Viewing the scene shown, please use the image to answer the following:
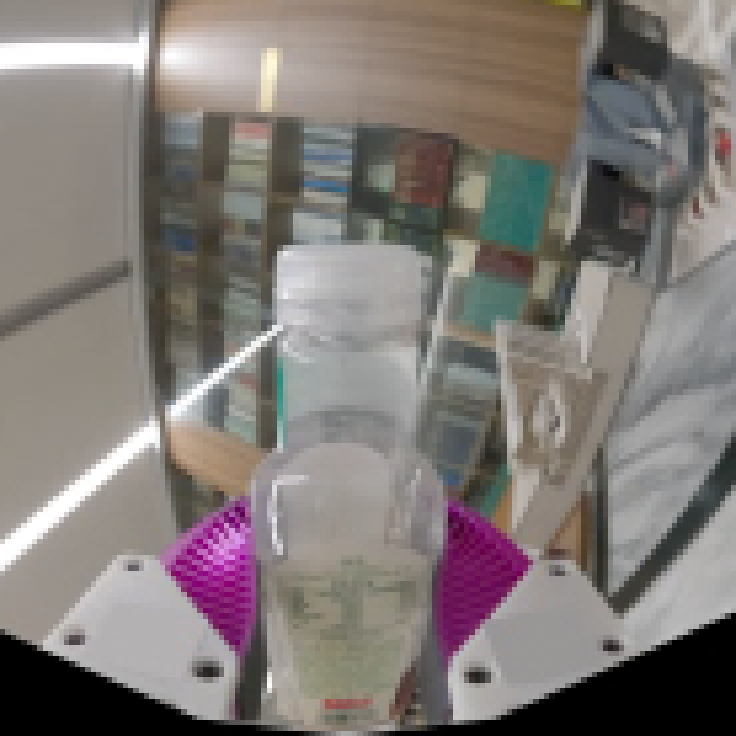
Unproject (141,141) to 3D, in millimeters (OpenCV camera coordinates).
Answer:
(-1448, -1414, 2463)

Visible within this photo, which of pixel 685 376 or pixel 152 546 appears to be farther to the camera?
pixel 152 546

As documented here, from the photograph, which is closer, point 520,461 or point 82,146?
point 520,461

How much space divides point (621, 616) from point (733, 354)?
0.31 meters

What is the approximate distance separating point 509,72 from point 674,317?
5.505 ft

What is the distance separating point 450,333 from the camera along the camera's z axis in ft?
7.99

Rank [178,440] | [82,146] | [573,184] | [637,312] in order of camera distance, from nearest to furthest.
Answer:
1. [573,184]
2. [637,312]
3. [82,146]
4. [178,440]

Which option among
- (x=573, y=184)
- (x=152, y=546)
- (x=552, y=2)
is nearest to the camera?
(x=573, y=184)

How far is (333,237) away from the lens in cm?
237.3

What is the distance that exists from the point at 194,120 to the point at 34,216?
1133mm

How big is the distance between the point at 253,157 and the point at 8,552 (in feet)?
10.75

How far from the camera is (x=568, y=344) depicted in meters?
0.82

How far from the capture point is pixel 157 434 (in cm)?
365.7

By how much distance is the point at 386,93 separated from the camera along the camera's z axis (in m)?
1.91

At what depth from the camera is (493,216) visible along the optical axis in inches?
81.06

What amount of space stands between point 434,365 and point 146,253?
2070 mm

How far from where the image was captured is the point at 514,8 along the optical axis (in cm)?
151.5

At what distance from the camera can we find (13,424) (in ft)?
7.70

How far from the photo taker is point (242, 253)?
2.64 meters

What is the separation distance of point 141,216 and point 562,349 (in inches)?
112.48

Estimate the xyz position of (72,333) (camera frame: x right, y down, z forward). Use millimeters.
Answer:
(-1964, -180, 2651)

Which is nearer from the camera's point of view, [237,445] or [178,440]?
[237,445]

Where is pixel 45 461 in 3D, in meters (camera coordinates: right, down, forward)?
(-2.272, 0.743, 2.693)
